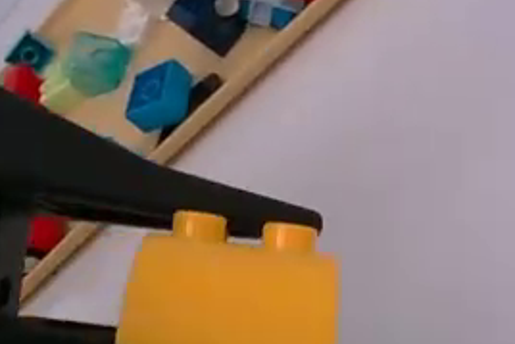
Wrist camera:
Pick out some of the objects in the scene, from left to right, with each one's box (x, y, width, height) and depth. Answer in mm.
teal toy brick: [61, 33, 72, 63], 518 mm
blue toy brick: [125, 60, 67, 73], 425 mm

